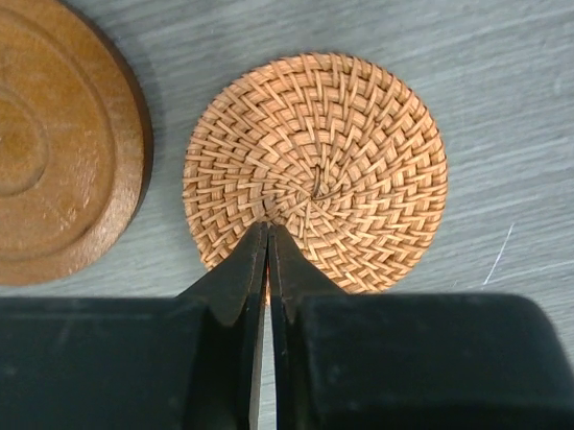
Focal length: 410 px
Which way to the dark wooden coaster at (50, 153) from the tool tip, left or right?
Left
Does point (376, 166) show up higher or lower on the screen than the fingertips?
Higher
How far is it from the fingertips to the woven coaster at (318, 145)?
Approximately 0.04 metres
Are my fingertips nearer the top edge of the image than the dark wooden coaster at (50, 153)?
No
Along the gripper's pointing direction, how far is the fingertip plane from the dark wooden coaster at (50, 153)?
Approximately 0.02 metres
